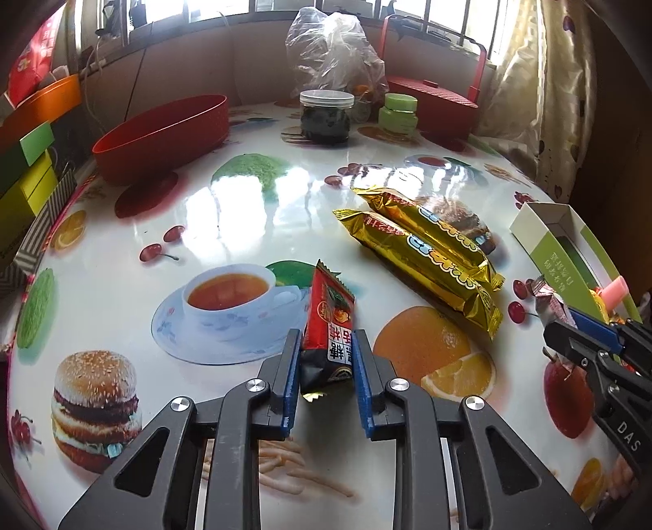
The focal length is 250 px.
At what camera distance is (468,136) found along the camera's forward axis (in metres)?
0.394

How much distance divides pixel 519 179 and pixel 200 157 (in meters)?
0.477

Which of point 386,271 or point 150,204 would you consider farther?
point 150,204

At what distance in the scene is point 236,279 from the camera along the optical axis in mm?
153

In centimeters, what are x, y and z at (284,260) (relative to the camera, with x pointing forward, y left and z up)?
(16.5, 2.6, 0.9)

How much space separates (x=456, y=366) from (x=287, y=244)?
13.6 cm

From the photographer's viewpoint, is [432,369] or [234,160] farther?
[234,160]

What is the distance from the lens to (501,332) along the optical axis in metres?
0.139

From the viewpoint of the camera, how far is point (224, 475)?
0.134ft

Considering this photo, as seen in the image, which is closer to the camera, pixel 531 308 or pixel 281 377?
pixel 281 377

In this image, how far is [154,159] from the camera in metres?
0.215

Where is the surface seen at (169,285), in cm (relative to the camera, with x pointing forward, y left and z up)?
(14.7, 10.4, -0.7)

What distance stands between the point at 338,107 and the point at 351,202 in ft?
0.502

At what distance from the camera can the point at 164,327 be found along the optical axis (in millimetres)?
128

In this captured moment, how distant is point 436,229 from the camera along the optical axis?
164 mm

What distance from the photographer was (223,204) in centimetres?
19.9

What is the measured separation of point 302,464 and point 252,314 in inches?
3.42

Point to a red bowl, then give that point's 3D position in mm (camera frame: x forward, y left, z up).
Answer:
[162, 135], at (201, 176, 152)
